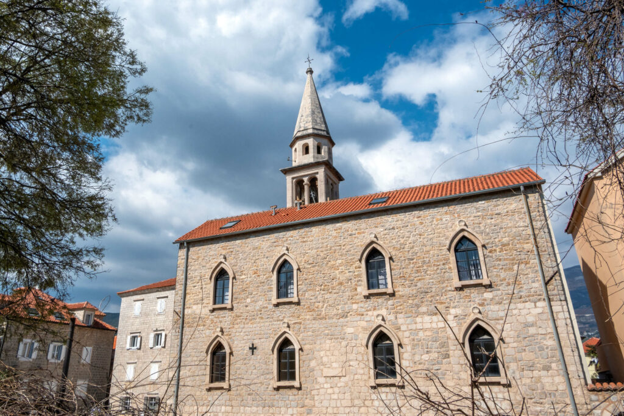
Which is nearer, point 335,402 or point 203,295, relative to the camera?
point 335,402

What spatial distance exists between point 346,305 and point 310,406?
358 centimetres

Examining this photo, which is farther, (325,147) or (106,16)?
(325,147)

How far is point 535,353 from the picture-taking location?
11906 millimetres

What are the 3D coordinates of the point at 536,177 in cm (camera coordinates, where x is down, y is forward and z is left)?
(-106, 1402, -778)

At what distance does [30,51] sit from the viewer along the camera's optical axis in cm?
741

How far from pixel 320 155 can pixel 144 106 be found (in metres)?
20.1

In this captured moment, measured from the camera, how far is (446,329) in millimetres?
13141

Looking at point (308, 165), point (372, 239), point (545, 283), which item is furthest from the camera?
point (308, 165)

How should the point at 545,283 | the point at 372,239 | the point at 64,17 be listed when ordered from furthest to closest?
the point at 372,239 → the point at 545,283 → the point at 64,17

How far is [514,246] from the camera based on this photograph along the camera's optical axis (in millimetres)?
13180

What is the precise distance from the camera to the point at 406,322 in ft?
44.4

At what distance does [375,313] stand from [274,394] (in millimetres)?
4592

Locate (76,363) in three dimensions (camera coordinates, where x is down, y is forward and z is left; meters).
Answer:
(10.04, 26.14, 15.22)

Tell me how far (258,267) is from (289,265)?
53.1 inches

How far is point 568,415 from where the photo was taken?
37.1ft

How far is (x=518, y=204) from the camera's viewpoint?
536 inches

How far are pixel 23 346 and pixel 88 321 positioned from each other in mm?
5034

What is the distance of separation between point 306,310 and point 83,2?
37.3 ft

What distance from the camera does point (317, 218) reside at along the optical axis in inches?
630

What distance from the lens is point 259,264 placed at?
16516 millimetres

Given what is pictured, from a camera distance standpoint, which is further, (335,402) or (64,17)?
(335,402)

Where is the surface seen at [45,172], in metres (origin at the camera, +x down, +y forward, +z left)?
(-0.69, 7.89, 5.20)
